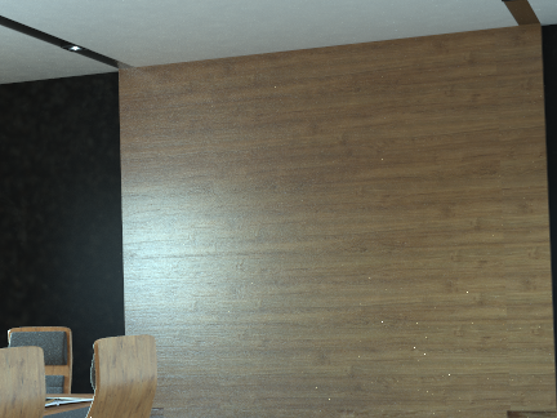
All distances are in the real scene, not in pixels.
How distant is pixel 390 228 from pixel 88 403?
6374mm

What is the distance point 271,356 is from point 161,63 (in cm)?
329

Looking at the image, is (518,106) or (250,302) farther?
(250,302)

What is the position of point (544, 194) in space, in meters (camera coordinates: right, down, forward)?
(2.48, -0.14, 10.70)

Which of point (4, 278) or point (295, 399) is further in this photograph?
point (4, 278)

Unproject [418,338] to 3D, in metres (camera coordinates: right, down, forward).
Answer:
(1.35, 1.25, 11.02)

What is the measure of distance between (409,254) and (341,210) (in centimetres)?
82

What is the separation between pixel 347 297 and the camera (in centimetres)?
1127

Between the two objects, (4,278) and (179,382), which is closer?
(179,382)

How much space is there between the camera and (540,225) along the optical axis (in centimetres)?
1070

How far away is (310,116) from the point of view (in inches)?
454

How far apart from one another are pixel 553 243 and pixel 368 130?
2.09m

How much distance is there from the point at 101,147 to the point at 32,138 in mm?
871

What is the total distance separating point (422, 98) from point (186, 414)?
13.2ft

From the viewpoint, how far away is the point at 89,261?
40.6 feet

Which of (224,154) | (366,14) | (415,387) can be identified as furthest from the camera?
(224,154)

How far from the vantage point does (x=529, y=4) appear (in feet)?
33.1

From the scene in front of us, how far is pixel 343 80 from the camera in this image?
11.4 metres

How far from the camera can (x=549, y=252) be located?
10.7 meters

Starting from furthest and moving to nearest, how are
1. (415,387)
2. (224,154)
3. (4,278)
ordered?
(4,278) → (224,154) → (415,387)

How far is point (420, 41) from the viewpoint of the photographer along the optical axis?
36.7 ft

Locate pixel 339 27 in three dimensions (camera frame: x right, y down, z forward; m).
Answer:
(0.57, -1.68, 10.71)

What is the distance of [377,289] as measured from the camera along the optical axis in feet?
36.7
